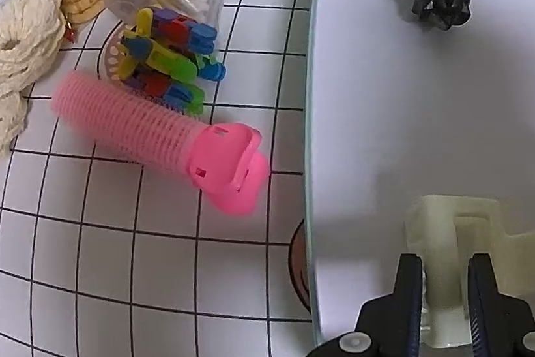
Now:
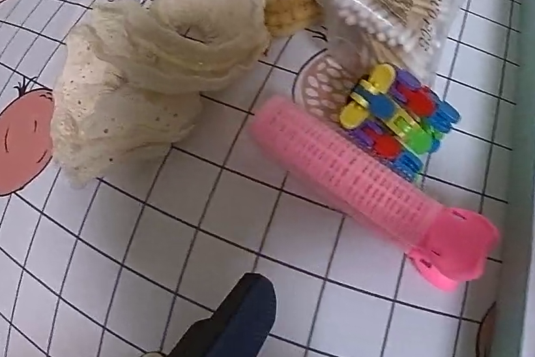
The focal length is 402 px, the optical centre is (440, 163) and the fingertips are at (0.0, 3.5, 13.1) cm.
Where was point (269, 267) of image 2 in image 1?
[90, 233]
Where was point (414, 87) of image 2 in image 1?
[169, 20]
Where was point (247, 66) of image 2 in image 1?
[46, 54]
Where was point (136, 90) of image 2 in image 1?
out of view
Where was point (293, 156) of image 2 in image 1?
[79, 120]
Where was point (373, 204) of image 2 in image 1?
[142, 142]
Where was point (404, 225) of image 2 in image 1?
[170, 154]
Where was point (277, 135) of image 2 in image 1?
[67, 106]
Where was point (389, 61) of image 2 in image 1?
[155, 5]
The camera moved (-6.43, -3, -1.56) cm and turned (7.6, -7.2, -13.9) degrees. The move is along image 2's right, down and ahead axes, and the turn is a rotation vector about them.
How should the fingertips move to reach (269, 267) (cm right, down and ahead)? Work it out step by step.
In image 1: (90, 233)
Lens distortion: too large to triangulate
Depth ≈ 14.6 cm
Right of the camera ≈ -6.8 cm
Down from the camera ≈ 4.1 cm
From the fingertips = (right, down, depth) - fingertips = (-6.8, 4.1, 14.6) - (0.0, 3.5, 13.1) = (-6.8, 0.6, 1.5) cm
Is that point where the fingertips would close? no
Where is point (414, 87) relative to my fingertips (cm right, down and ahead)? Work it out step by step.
In image 1: (169, 20)
Lens distortion: too large to triangulate
Depth ≈ 15.9 cm
Right of the camera = (x - centre x) × depth / focal length = (414 - 440) × 15.9 / 402 = -1.0 cm
Down from the camera = (y - centre y) × depth / focal length = (87 - 163) × 15.9 / 402 = -3.0 cm
From the fingertips = (right, down, depth) - fingertips = (-1.0, -3.0, 15.9) - (0.0, 3.5, 13.1) = (-1.0, -6.5, 2.8) cm
Is that point where the fingertips would close? no
